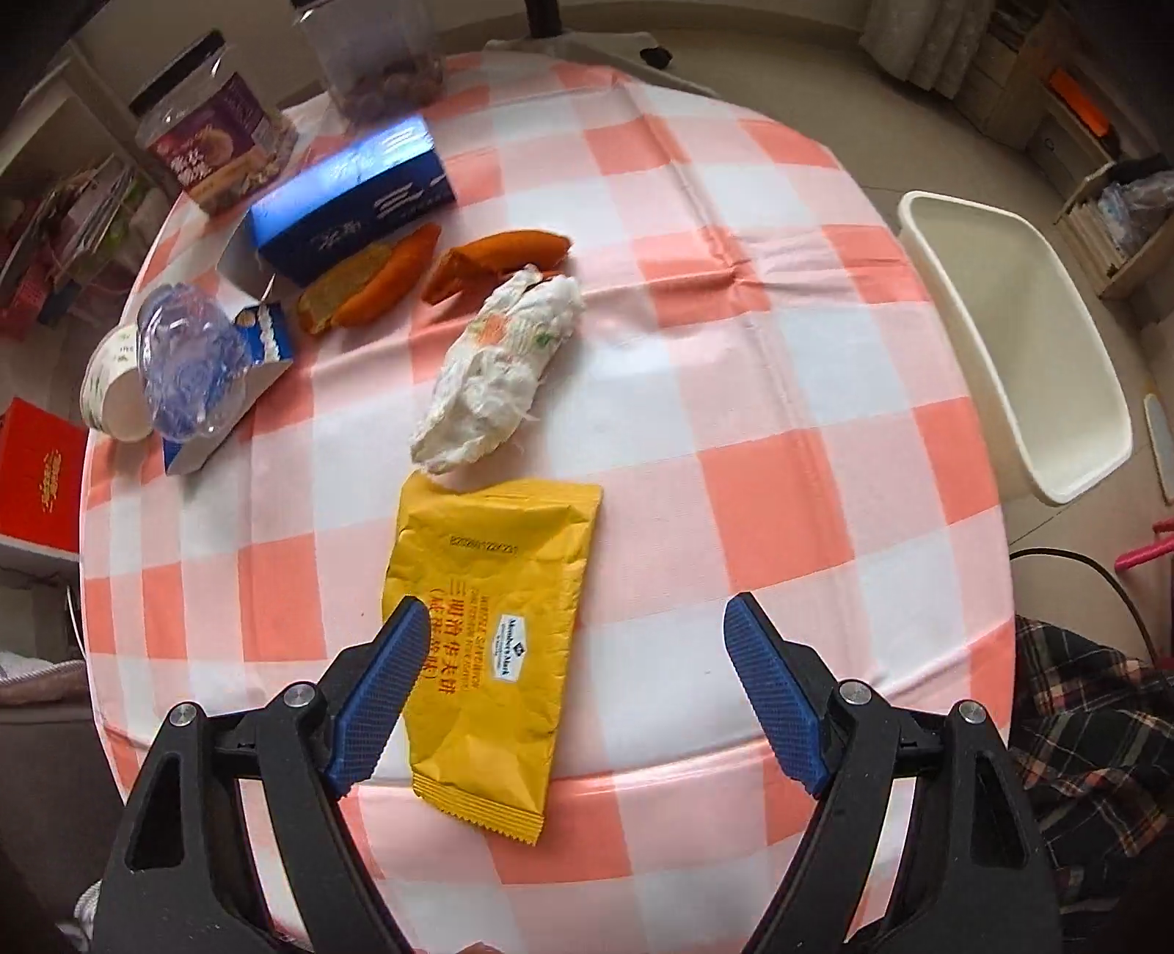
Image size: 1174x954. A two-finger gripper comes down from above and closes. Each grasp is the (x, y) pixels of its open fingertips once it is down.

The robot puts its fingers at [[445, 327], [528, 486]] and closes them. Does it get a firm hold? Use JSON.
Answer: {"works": true}

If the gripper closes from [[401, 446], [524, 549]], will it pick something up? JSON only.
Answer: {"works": false, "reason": "slips"}

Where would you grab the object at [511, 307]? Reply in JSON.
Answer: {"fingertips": [[440, 357], [567, 399]]}

